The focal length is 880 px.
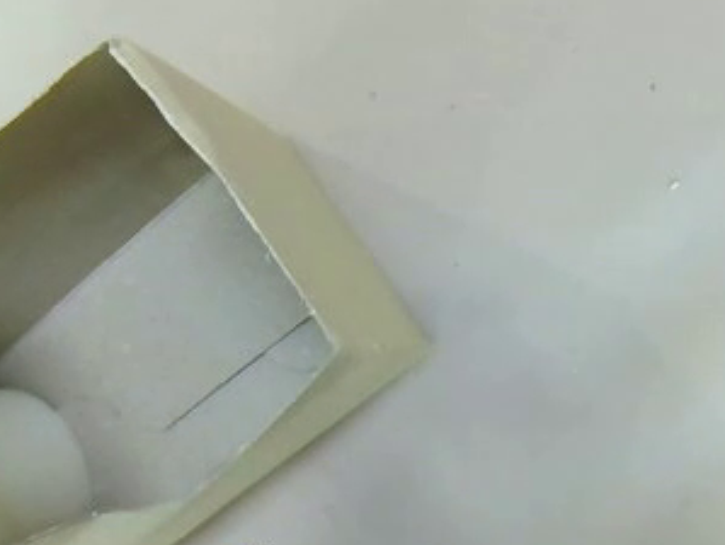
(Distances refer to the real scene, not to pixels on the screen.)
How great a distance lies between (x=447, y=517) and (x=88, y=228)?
0.430 ft

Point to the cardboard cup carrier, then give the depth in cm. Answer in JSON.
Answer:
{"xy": [103, 216], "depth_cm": 24.7}

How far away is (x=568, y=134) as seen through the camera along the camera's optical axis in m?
0.239

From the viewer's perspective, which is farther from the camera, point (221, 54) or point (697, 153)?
point (221, 54)

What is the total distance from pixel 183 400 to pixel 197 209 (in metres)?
0.058

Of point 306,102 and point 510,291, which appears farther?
point 306,102

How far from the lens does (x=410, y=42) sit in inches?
10.05

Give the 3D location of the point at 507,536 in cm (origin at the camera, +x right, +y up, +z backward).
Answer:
(3.9, -7.2, -23.0)

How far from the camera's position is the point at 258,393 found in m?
0.256

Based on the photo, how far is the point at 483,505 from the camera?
0.765 ft

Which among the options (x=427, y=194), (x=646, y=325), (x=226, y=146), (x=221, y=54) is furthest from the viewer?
(x=221, y=54)

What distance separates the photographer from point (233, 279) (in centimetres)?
26.2

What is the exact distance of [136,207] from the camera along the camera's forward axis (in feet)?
0.836

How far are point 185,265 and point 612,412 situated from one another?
134 millimetres

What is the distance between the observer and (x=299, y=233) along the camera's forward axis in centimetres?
20.0

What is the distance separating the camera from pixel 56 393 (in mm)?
276

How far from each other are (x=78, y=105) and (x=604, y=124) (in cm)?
13.9

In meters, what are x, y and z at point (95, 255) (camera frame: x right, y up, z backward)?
(-0.083, 0.006, -0.266)
